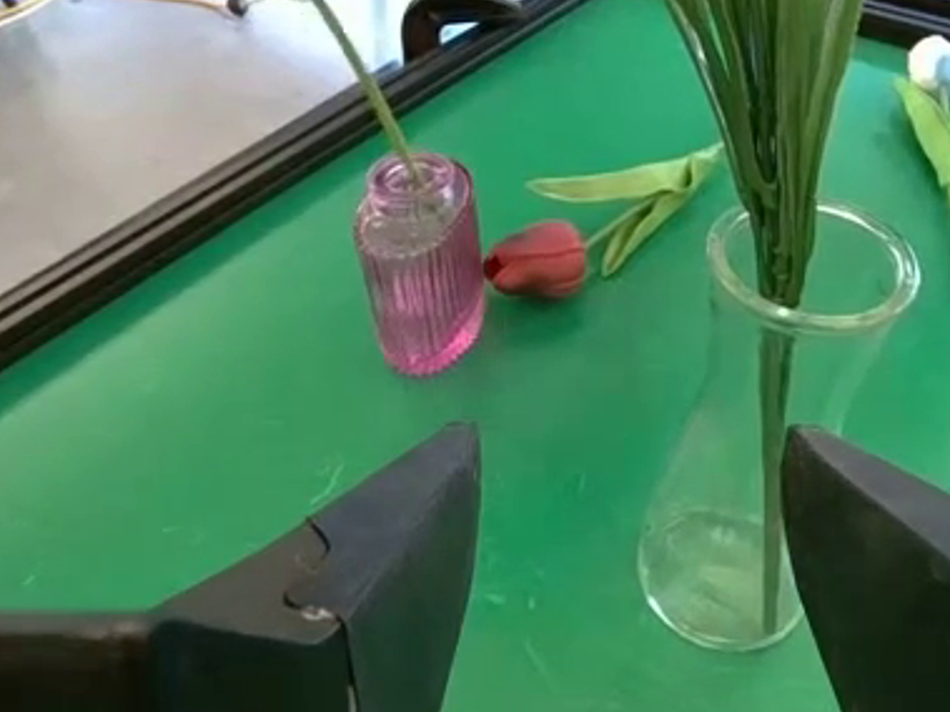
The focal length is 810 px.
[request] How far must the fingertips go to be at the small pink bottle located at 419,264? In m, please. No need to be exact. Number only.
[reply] 0.22
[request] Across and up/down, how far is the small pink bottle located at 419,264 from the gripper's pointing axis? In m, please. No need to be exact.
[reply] 0.06 to the left, 0.03 down
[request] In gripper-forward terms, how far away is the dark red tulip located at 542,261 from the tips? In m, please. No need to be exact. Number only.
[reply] 0.25
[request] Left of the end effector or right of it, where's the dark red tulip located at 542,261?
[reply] left
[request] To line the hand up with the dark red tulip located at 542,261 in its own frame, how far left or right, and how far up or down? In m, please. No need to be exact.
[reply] 0.01 to the left, 0.04 down
